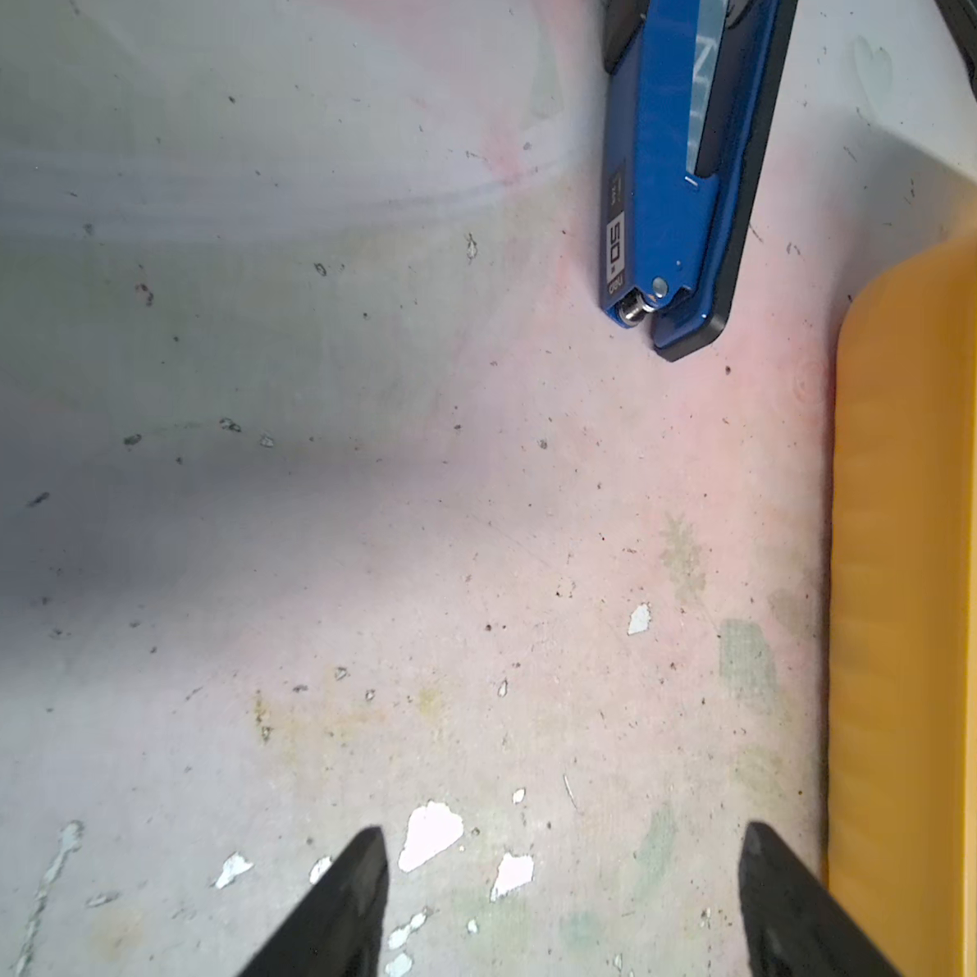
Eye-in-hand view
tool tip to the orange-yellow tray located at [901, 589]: 0.184 meters
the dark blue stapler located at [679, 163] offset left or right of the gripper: 0.039 meters to the right
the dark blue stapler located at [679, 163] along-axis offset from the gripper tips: 0.150 meters
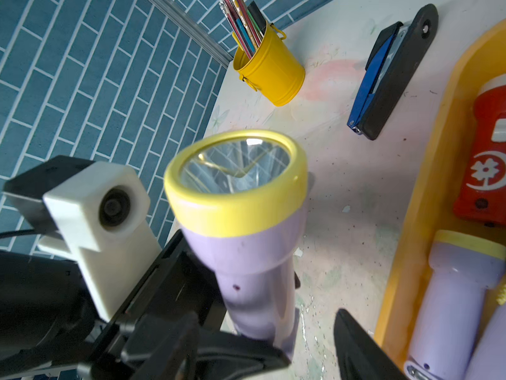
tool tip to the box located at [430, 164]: 0.180 meters
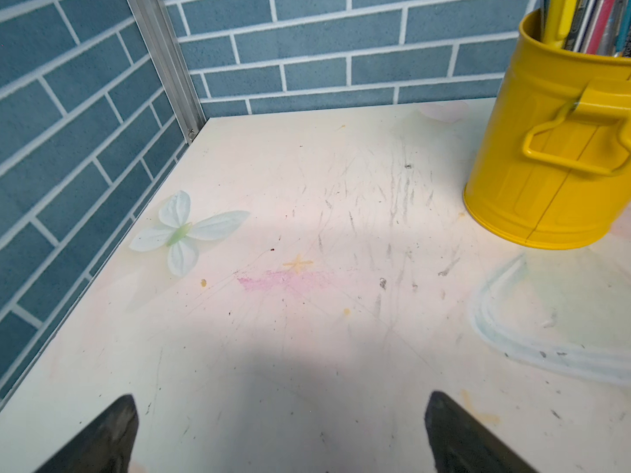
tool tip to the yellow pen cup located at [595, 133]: 0.190 meters
